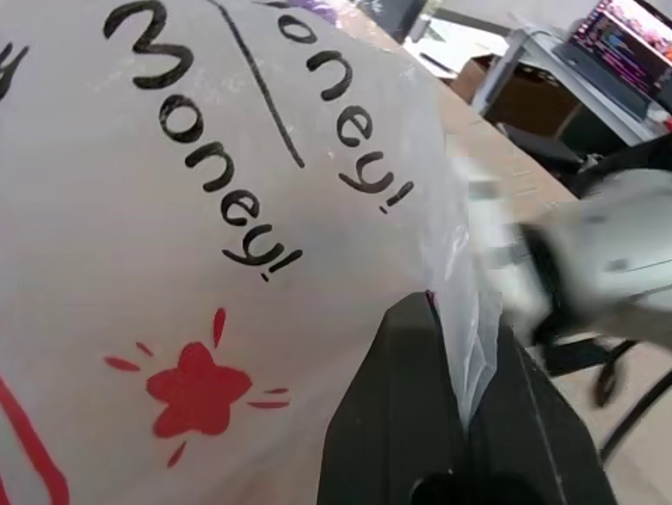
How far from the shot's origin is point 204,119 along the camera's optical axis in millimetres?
92

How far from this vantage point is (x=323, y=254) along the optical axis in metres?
0.10

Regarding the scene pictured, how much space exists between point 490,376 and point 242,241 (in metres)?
0.05

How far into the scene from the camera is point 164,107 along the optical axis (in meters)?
0.09

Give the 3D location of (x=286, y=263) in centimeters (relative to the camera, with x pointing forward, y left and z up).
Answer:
(10.2, 0.9, -0.2)

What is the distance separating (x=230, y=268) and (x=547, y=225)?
137mm

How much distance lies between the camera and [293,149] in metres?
0.09

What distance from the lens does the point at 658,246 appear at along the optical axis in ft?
0.61

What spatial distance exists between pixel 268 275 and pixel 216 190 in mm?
19

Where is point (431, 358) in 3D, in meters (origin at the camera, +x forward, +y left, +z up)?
(0.070, -0.012, -0.014)

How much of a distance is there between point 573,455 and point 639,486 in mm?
350

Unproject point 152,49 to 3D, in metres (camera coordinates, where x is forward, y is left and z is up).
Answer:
(0.090, 0.029, 0.032)

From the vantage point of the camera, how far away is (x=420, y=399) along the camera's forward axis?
0.06m

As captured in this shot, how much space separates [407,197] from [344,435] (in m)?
0.04

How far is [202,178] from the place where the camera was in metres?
0.10

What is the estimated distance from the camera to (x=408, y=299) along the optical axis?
81 millimetres

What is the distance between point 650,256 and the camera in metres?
0.19
